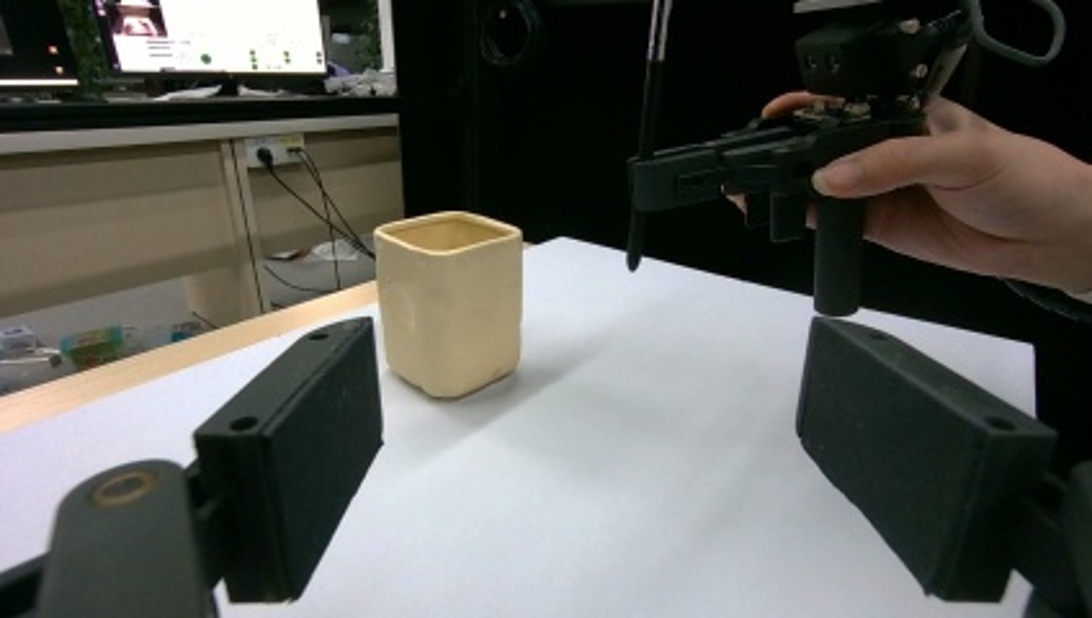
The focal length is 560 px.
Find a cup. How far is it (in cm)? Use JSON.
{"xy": [451, 302], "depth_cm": 34.8}
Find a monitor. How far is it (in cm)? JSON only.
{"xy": [215, 34], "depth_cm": 164.7}
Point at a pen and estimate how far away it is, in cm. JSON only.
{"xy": [645, 132], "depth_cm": 26.7}
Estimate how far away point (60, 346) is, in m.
1.630
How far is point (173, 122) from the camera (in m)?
0.976
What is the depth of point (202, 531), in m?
0.060
